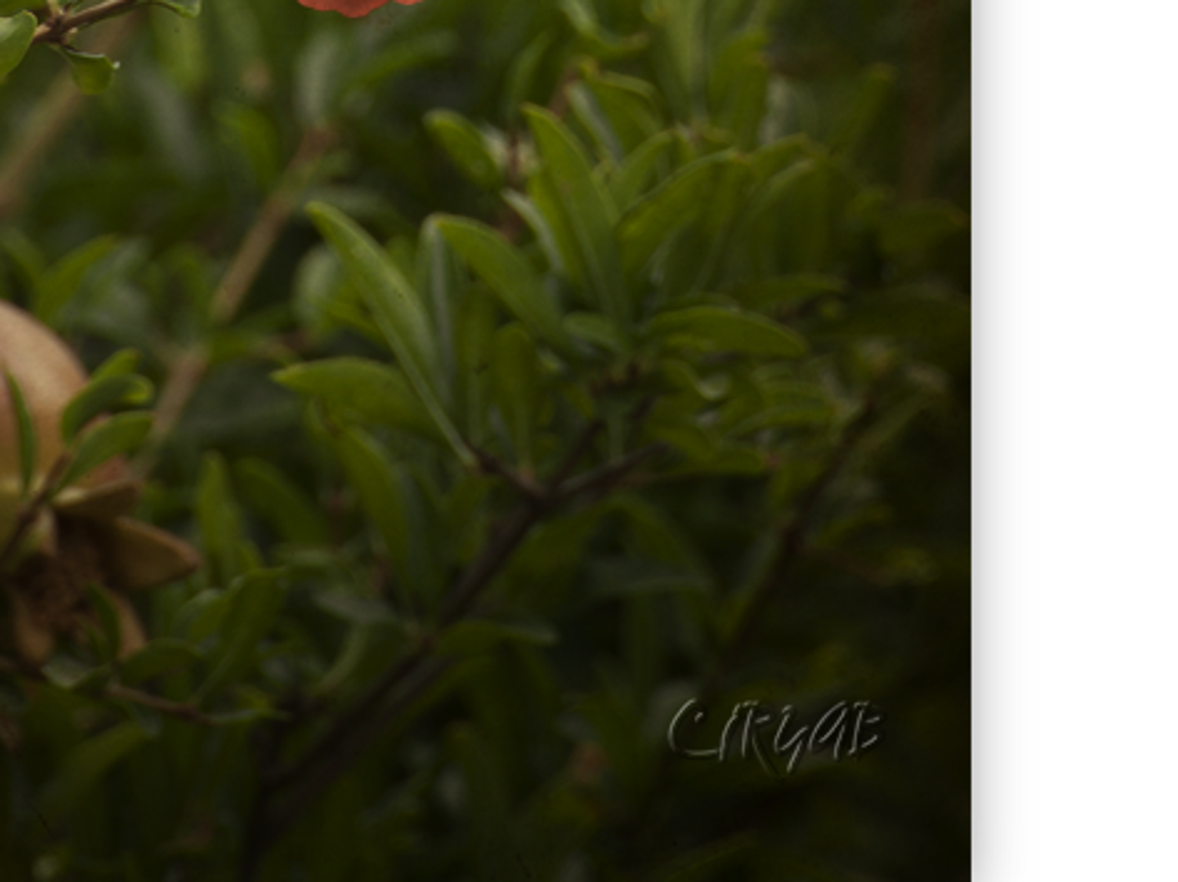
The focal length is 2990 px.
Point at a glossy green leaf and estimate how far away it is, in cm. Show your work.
Position in the image: (392, 315)
Opposite edges: (322, 200), (469, 457)
Apparent size = sqrt((469 - 322)^2 + (457 - 200)^2) = 296 px
Real size: about 6.2 cm
Depth = focal length * real size / apparent size = 2990 * 6.2 / 296 = 62.6 cm
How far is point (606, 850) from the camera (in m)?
0.695
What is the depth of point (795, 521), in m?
0.698
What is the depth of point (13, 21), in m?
0.537
